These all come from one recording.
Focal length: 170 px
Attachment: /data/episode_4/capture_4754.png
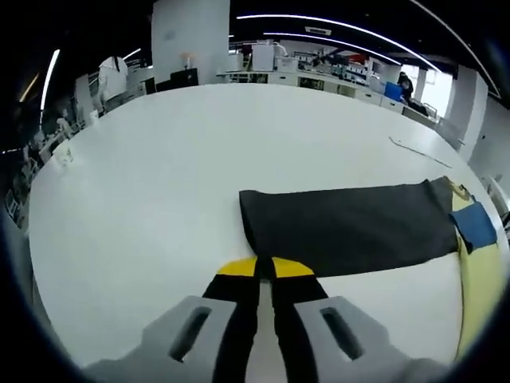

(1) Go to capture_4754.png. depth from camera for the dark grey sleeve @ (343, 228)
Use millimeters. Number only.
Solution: 148
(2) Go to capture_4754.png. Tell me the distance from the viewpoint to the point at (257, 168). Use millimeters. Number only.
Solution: 219
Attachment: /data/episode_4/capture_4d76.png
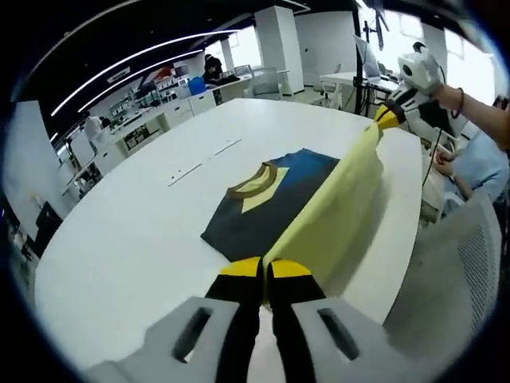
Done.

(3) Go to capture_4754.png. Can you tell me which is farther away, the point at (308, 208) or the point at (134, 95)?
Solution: point at (134, 95)
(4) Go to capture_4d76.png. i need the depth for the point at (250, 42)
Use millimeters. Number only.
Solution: 3957
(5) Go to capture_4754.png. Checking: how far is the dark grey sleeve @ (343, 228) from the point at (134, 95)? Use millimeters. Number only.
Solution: 5464
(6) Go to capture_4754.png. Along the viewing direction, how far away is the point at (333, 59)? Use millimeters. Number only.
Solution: 4193
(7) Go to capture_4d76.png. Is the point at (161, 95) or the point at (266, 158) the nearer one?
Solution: point at (266, 158)
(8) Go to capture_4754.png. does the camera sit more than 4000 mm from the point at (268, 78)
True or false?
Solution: False.
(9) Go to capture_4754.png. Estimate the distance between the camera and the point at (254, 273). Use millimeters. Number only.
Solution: 89
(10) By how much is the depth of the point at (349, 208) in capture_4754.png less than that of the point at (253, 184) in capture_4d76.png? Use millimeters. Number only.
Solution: 209
